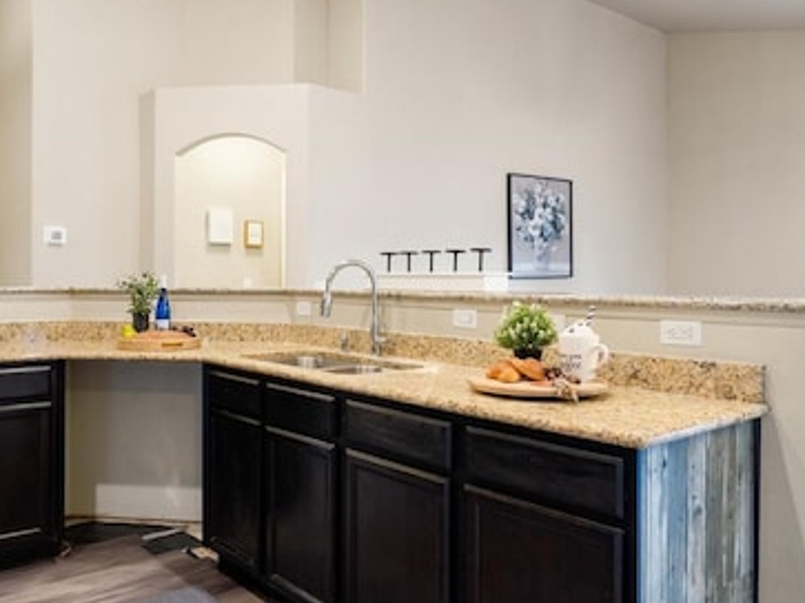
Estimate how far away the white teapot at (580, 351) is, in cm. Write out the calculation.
Edge pixels: (581, 319), (581, 384)
True size ≈ 18.3 cm
Apparent size = 384 - 319 = 65 px
Focal length ≈ 730 px
Depth = focal length × true size / apparent size = 730 × 18.3 / 65 = 205.5 cm
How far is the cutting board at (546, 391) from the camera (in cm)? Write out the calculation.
Edge pixels: (470, 386), (607, 392)
True size ≈ 38.5 cm
Apparent size = √((607 - 470)² + (392 - 386)²) = 137 px
Depth = focal length × true size / apparent size = 730 × 38.5 / 137 = 205.1 cm
